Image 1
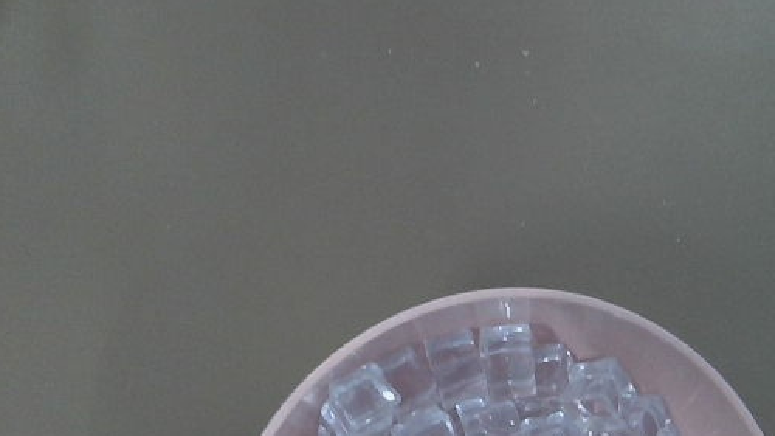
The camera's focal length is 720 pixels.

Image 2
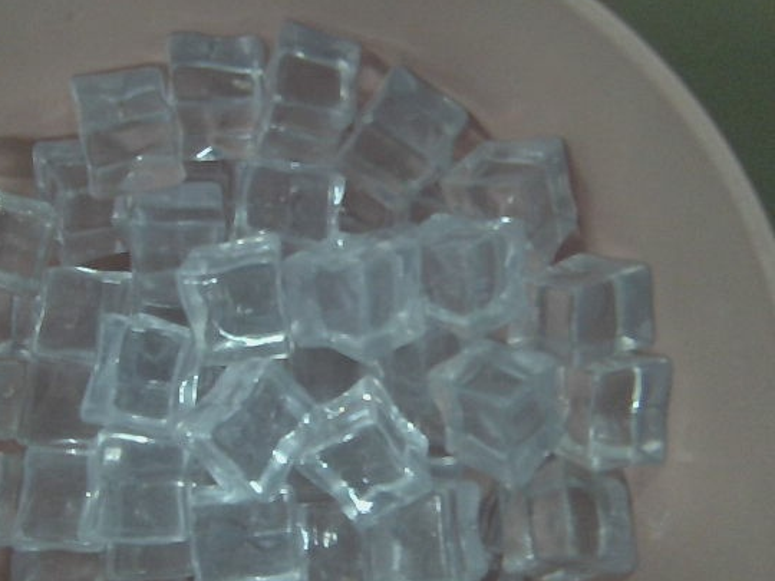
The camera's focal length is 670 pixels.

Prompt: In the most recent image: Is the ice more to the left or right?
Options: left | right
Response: left

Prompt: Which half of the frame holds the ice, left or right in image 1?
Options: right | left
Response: right

